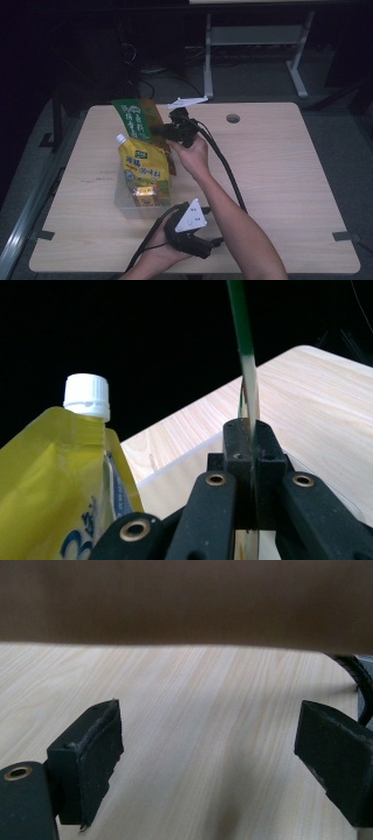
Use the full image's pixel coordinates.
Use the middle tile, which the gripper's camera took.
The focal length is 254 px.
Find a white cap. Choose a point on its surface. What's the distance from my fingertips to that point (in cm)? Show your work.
Where the fingertips would meet: at (239, 434), depth ≈ 11.2 cm
White cap: at (87, 395), depth ≈ 11.9 cm
Forward = object depth − fingertip depth = 11.9 − 11.2 = 0.7 cm
Right of the fingertips ≈ -7.1 cm
Down from the fingertips ≈ -1.8 cm
Straight-line distance = √(forward² + right² + down²) = √(0.7² + (-7.1)² + (-1.8)²) = 7.4 cm
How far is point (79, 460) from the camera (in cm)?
10.5
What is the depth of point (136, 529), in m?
0.060
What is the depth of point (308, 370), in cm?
42.0
